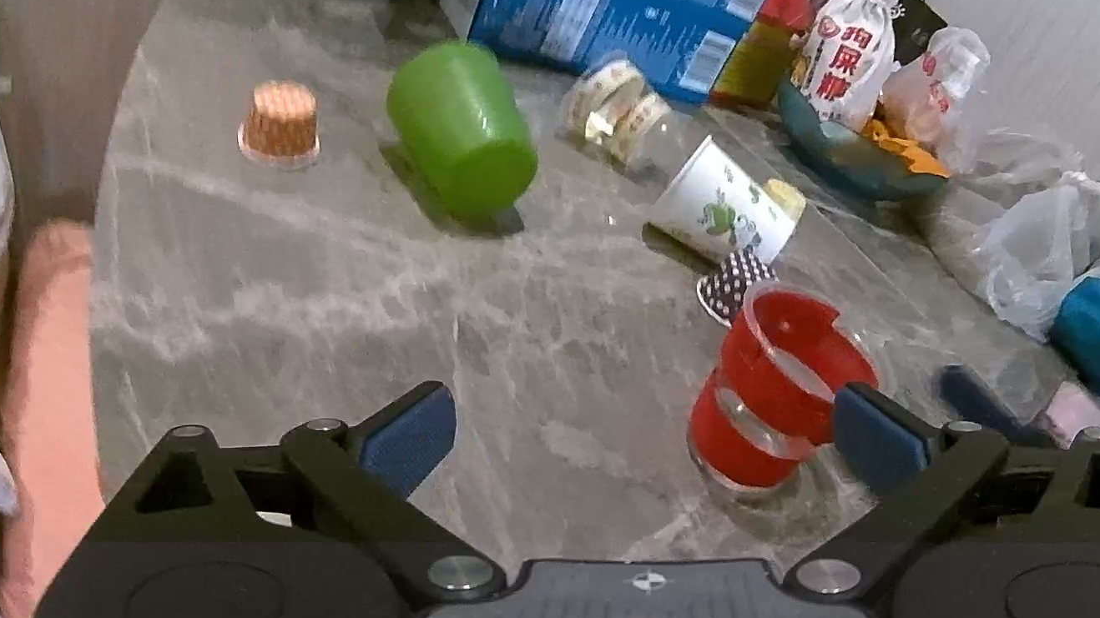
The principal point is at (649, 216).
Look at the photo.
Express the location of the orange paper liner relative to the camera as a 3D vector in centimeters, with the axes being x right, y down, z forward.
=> (-18.9, -6.4, 28.1)
